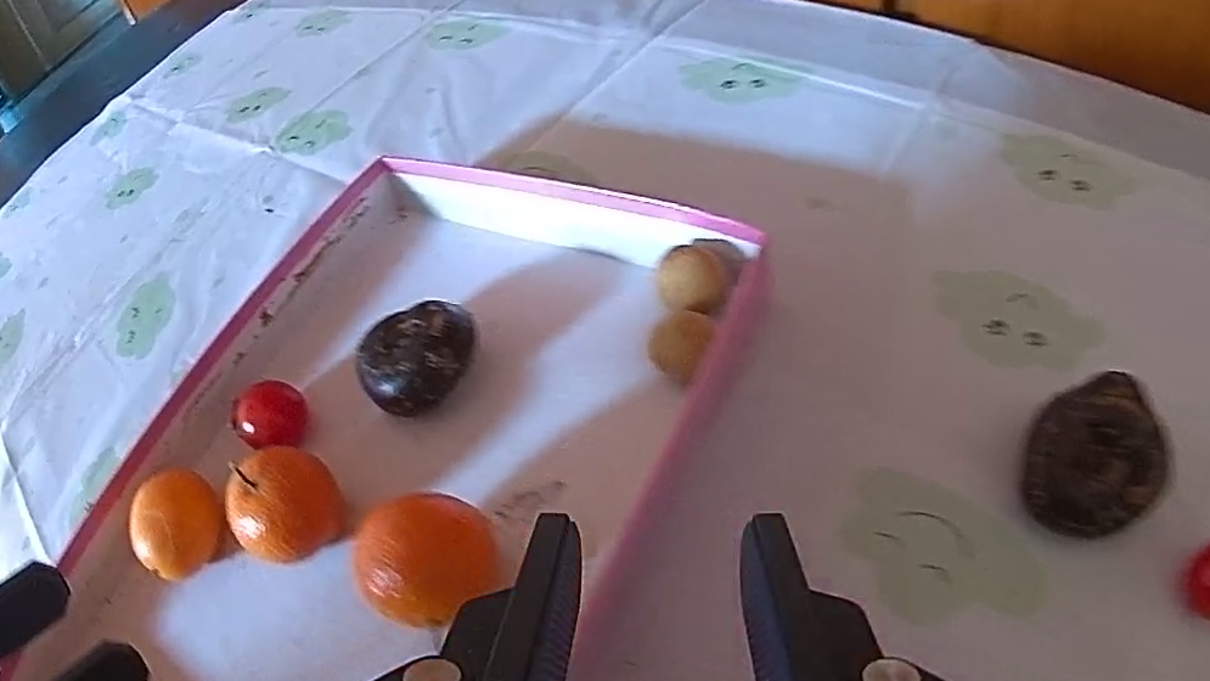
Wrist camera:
Question: Is a dark brown fruit visible?
Answer: Yes.

Question: Need depth of the shallow pink-rimmed tray at pixel <710, 394> from the camera.
Answer: 23.1cm.

